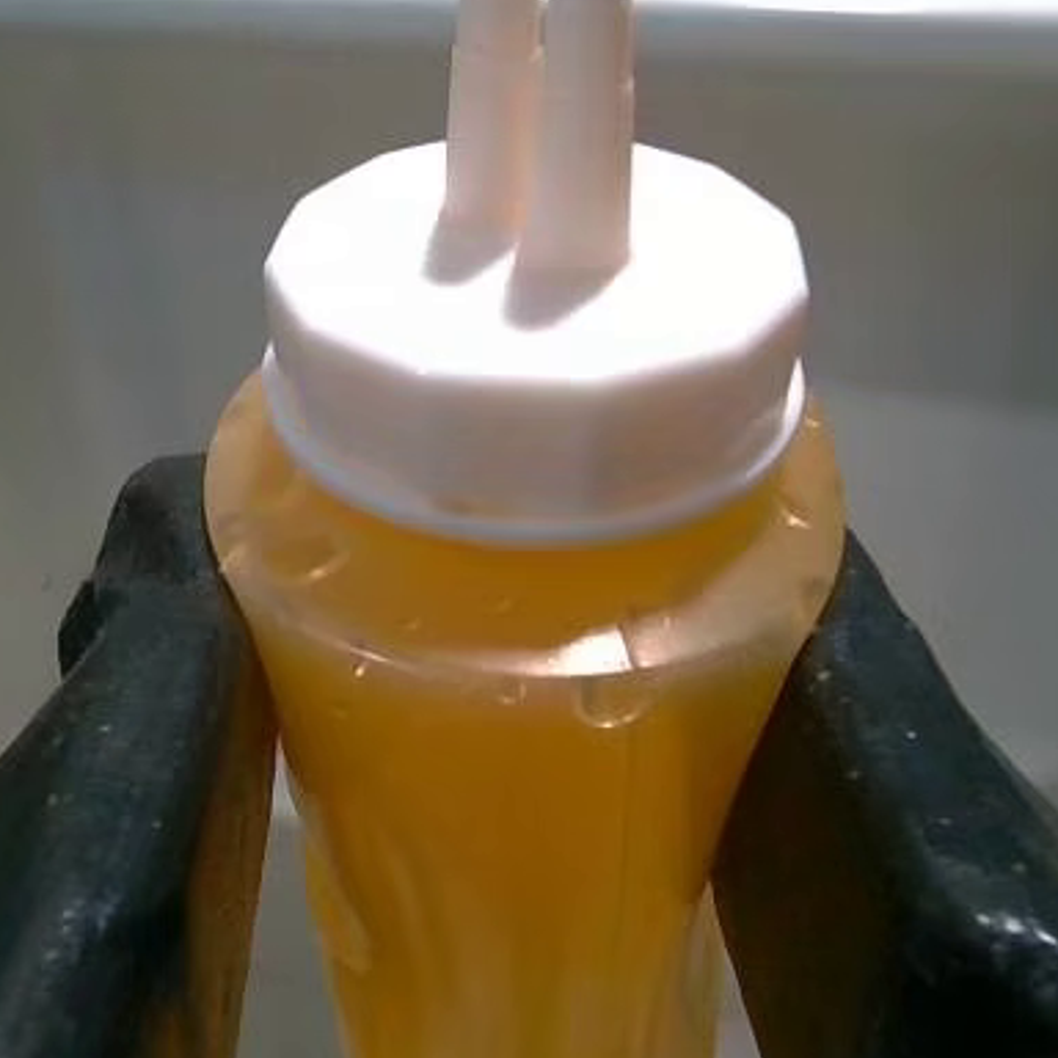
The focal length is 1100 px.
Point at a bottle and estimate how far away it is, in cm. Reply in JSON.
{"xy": [524, 486], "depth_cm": 6.0}
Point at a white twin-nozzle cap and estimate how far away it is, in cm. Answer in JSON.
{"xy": [538, 320], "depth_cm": 6.0}
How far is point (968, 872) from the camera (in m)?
0.06
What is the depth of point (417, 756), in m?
0.07
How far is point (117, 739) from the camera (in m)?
0.06
